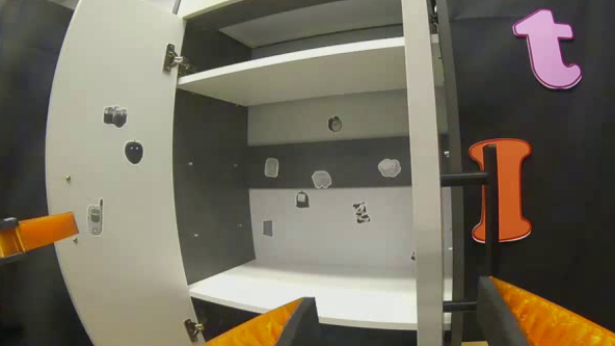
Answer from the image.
1. Is the spot at pixel (x=153, y=290) more in the foreground than the spot at pixel (x=515, y=215)?
yes
2. In this picture, how far from the camera is the spot at pixel (x=404, y=171), in centimeters? Roughly is fine. Don't use digits.
forty-nine centimetres
3. Judging from the image, how far is the spot at pixel (x=495, y=35) from the spot at pixel (x=404, y=171), in centimeters? Roughly is fine. Don't use digits.
thirty-eight centimetres
